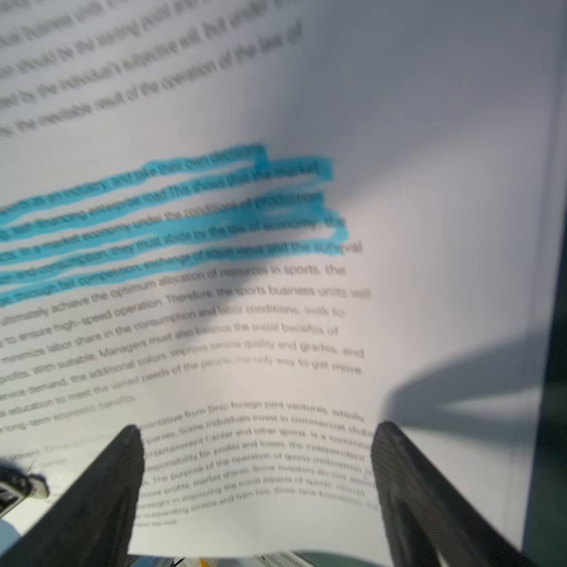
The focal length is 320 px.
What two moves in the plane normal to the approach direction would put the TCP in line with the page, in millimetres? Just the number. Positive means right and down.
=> (-18, -58)
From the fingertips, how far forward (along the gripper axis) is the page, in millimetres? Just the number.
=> 23
